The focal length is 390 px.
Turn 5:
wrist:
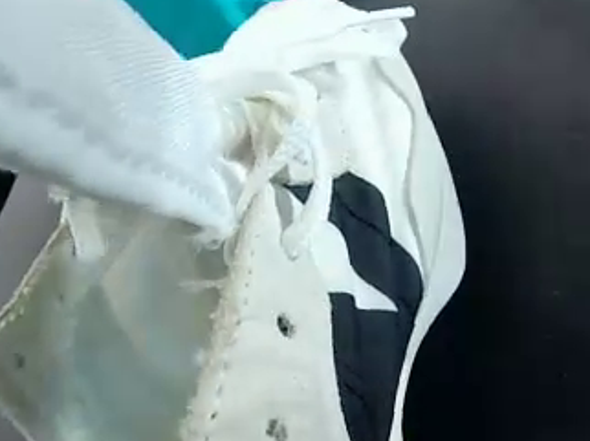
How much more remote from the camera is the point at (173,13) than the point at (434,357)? Around 14 cm deeper.
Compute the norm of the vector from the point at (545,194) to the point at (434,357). About 10 cm apart.
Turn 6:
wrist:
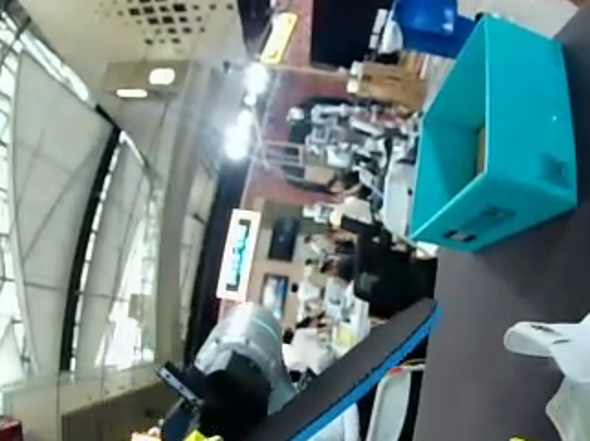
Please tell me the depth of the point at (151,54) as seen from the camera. The camera is 671 cm from the point at (151,54).
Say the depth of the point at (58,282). Roughly 556 cm from the viewpoint.
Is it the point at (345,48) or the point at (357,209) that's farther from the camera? The point at (345,48) sits farther back.
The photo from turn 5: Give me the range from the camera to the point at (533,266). It's roughly 15 cm from the lens.
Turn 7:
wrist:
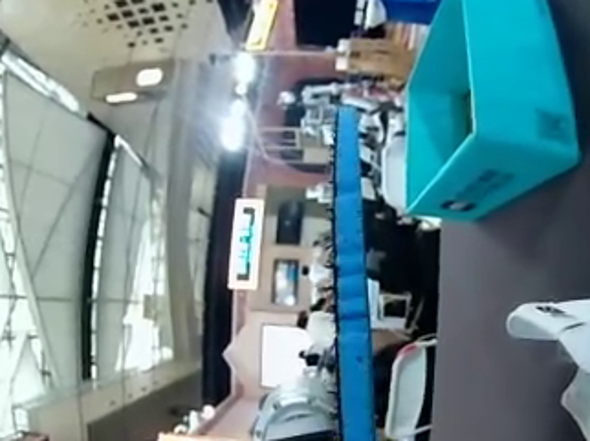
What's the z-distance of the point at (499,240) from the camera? The depth is 58 cm.
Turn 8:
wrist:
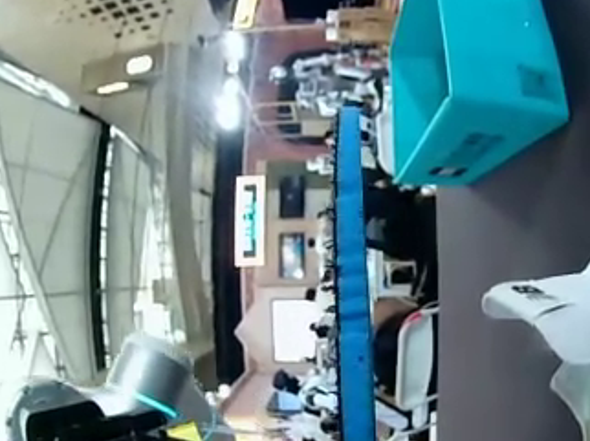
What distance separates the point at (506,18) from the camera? It's 36 cm away.
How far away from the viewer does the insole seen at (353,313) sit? Roughly 9 cm.
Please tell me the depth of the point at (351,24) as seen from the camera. The point at (351,24) sits about 493 cm away.
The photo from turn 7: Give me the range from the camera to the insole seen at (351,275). The camera is 9 cm from the insole seen at (351,275).
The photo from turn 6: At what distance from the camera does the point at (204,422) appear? It's roughly 29 cm from the lens.
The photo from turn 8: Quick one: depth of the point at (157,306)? The point at (157,306) sits about 698 cm away.
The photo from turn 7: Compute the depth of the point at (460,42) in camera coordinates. That's 59 cm.
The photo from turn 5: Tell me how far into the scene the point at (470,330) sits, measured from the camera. It's about 15 cm away.
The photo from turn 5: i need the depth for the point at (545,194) The camera is 16 cm from the point at (545,194).
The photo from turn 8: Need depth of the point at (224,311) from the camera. It's roughly 741 cm from the lens.
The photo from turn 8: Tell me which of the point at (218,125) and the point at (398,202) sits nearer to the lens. The point at (398,202), by the look of it.
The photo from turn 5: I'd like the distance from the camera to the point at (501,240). Its depth is about 16 cm.
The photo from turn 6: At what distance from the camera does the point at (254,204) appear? Looks like 721 cm.
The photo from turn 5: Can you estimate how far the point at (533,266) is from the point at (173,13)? My estimate is 33 cm.
